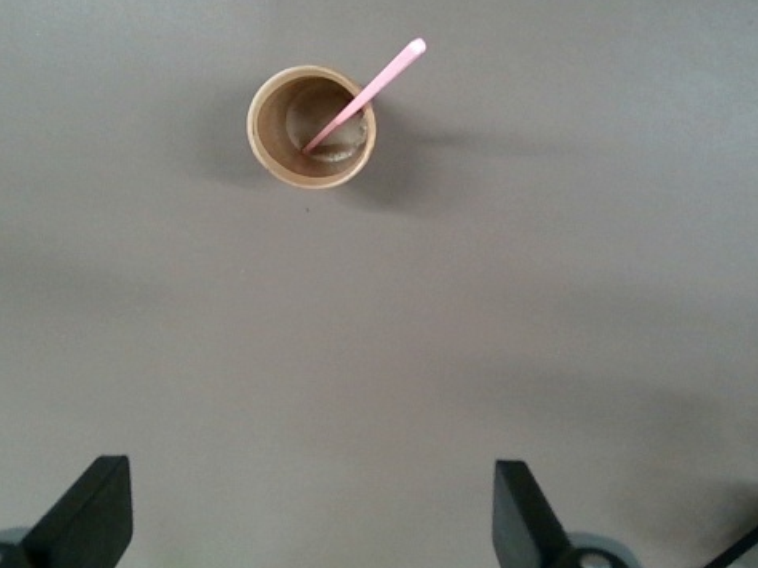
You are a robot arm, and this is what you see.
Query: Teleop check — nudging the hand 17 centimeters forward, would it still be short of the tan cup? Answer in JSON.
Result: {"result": true}
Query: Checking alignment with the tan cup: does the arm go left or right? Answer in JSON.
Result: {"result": "left"}
